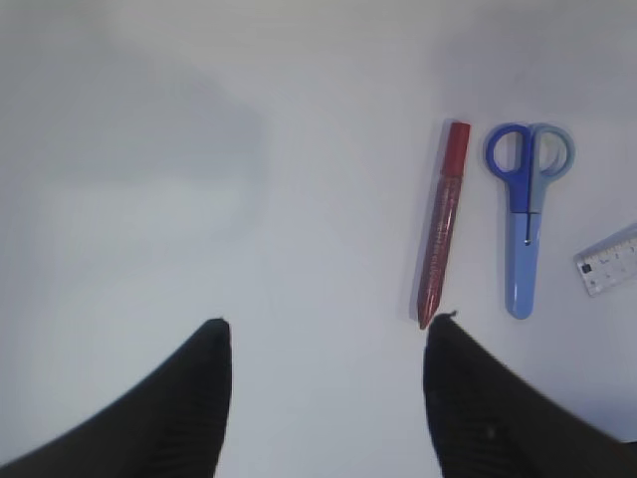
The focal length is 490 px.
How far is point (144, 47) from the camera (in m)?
0.303
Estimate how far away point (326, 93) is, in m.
0.307
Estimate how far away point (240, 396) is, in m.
0.322
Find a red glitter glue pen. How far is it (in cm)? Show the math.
Location: (448, 194)
Endpoints: (423, 329), (461, 122)
Size in pixels = √((461 - 423)² + (329 - 122)²) = 210 px
True size ≈ 13.0 cm
Depth = focal length × true size / size in pixels = 490 × 13.0 / 210 = 30.3 cm
